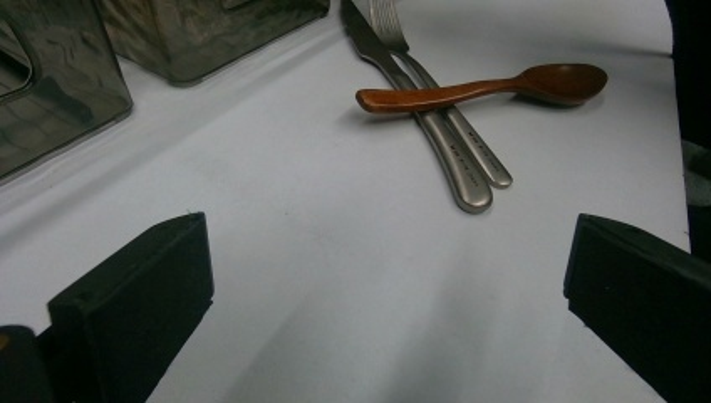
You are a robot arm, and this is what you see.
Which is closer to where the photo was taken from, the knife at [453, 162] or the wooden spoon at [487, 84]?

knife

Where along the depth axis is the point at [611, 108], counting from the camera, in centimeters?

25.1

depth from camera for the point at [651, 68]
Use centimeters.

30.3

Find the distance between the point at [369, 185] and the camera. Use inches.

6.8

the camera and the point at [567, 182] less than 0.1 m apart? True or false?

False.

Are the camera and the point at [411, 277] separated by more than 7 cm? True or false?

True.

